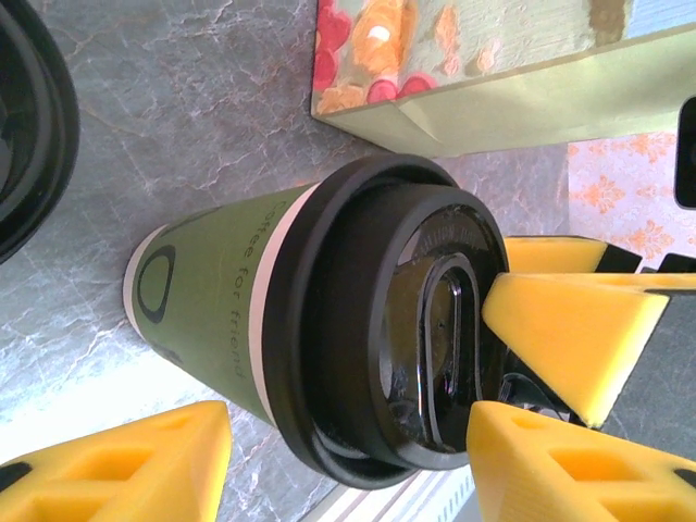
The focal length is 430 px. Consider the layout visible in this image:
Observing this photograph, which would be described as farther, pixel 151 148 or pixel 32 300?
pixel 151 148

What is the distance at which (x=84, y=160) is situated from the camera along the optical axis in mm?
157

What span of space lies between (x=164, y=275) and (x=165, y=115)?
78mm

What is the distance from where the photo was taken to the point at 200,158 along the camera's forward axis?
19.2 cm

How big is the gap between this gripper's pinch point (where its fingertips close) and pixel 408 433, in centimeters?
1.5

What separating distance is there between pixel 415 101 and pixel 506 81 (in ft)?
0.14

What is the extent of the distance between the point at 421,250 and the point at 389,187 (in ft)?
0.06

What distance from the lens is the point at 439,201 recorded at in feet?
0.34

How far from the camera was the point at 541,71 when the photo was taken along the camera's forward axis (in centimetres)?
16.1

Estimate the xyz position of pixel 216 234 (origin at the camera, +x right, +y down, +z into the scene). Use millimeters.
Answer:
(-37, -8, 125)

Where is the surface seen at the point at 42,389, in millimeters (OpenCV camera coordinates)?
(-107, 46, 152)

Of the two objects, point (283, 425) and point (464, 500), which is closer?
point (283, 425)

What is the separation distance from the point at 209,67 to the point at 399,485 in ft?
1.04

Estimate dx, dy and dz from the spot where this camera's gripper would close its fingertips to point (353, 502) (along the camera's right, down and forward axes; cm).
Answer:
(0.7, 13.1, 19.9)

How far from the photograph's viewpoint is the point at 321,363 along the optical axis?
91 mm

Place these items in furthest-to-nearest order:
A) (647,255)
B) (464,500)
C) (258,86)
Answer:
(647,255), (464,500), (258,86)

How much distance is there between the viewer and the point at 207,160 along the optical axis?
0.19 m

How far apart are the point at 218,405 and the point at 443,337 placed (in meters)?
0.06

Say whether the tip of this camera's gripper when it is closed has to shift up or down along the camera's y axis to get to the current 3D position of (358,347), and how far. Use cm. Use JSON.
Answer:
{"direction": "up", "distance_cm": 1.7}

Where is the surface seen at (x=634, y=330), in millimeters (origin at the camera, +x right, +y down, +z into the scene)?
(67, 16, 97)

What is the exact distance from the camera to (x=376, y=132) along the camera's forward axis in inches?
9.76

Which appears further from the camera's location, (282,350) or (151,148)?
(151,148)

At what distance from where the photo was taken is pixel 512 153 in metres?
0.46

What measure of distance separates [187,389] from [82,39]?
0.15 m

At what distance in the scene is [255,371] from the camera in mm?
97

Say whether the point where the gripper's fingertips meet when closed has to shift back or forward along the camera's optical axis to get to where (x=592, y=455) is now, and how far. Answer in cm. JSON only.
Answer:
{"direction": "back", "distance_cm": 2.4}

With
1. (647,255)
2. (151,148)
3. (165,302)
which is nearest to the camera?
(165,302)
